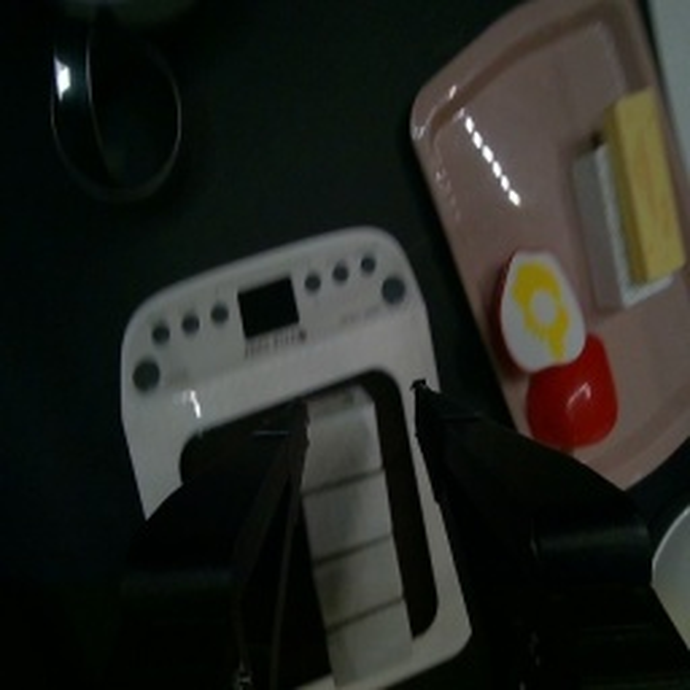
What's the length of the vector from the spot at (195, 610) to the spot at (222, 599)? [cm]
0.5 centimetres or so.
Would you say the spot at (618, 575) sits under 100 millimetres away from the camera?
Yes.
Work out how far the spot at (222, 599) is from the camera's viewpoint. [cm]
The camera is 7.0 centimetres from the spot at (222, 599).
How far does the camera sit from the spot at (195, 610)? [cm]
Around 7.0 centimetres.
